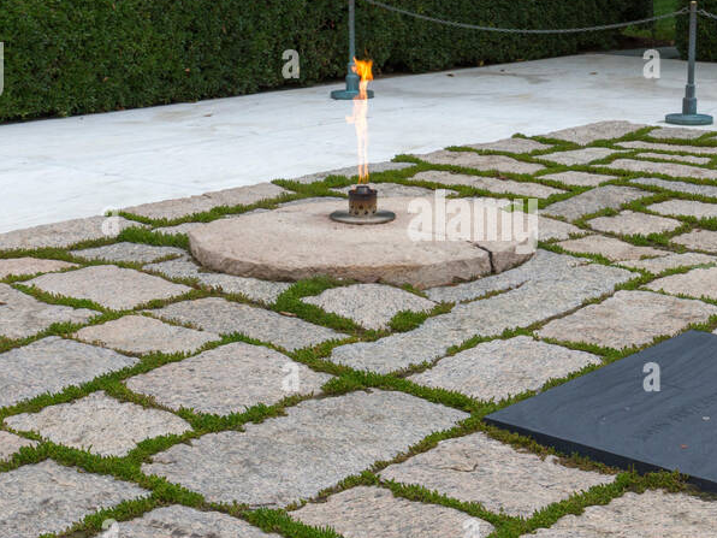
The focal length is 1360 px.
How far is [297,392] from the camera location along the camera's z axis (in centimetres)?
493

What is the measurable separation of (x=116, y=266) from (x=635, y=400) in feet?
9.61

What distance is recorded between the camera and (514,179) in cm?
861

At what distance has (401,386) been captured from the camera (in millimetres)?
4970

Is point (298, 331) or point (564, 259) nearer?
point (298, 331)

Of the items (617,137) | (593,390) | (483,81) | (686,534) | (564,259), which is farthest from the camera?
(483,81)

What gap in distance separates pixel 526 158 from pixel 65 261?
3.76 metres

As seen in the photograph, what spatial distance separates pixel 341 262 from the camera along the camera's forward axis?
6173 mm

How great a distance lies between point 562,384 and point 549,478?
0.79m

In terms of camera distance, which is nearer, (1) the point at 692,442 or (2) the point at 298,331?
(1) the point at 692,442

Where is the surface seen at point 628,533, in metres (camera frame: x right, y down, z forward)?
(0.76, 0.75, 3.78)

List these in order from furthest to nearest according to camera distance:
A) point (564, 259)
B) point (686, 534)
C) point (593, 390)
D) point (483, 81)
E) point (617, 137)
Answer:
1. point (483, 81)
2. point (617, 137)
3. point (564, 259)
4. point (593, 390)
5. point (686, 534)

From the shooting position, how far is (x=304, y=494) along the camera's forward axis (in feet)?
13.4

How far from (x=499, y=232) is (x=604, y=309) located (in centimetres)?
98

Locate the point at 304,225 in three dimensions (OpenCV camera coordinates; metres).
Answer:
(-0.26, -0.22, 6.82)

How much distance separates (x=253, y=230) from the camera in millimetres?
6788

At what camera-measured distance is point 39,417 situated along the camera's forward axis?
186 inches

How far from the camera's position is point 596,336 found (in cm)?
549

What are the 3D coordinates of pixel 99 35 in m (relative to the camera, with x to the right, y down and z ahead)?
(-2.13, -1.93, 11.47)

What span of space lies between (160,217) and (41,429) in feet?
10.3

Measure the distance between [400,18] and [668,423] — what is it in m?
9.86

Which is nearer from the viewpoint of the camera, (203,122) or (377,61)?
(203,122)

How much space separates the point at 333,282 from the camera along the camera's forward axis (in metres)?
6.19
